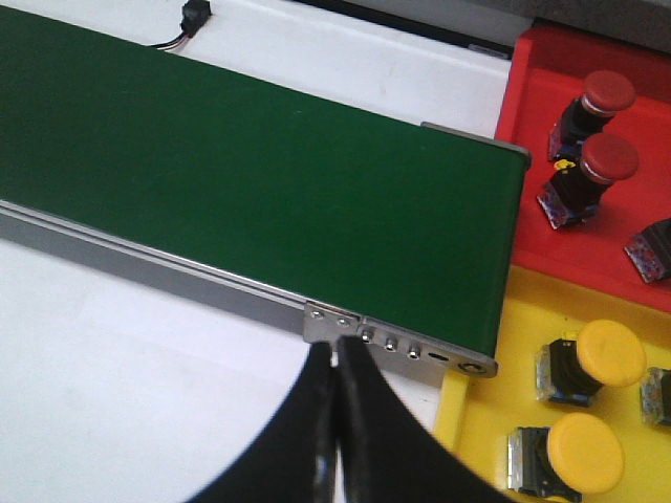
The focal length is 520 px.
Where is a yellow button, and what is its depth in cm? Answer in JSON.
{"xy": [585, 455], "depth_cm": 25.8}
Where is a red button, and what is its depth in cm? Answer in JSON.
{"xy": [609, 89], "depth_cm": 37.8}
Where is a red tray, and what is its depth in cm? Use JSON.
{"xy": [553, 58], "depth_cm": 48.0}
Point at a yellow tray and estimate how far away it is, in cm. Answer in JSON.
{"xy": [480, 411], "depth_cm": 34.0}
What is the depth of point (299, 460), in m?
0.069
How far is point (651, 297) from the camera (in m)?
0.350
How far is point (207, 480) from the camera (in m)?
0.312
